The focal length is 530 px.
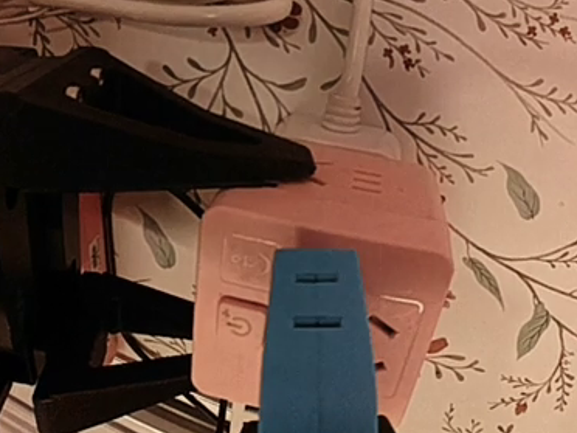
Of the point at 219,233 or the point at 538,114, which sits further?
the point at 538,114

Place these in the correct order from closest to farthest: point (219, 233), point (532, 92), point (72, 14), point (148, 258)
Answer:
point (219, 233)
point (532, 92)
point (72, 14)
point (148, 258)

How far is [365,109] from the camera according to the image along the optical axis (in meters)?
0.194

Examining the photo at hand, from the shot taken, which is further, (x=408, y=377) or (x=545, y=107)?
(x=545, y=107)

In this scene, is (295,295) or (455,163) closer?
(295,295)

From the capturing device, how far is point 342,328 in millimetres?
84

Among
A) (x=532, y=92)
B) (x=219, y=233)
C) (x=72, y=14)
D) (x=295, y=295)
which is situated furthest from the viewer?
(x=72, y=14)

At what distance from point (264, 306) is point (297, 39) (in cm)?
10.7

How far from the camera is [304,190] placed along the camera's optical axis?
0.441ft

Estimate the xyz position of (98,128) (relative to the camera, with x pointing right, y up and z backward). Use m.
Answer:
(-0.041, 0.019, -0.109)

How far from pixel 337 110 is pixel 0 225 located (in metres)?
0.125

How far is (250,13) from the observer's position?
157mm

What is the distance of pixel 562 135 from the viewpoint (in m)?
0.183

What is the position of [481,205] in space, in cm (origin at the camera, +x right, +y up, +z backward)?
(7.6, 0.4, -20.0)

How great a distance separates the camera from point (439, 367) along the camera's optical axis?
0.231 m

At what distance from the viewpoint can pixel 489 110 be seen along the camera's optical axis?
18.5 centimetres

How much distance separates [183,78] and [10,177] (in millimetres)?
109

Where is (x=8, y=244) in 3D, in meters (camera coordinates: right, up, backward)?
(-0.068, -0.008, -0.117)

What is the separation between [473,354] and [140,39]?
19.8cm

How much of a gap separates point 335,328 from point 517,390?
0.621 ft

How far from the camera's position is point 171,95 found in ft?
0.483

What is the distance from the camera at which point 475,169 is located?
0.195m

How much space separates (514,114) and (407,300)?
10.3cm
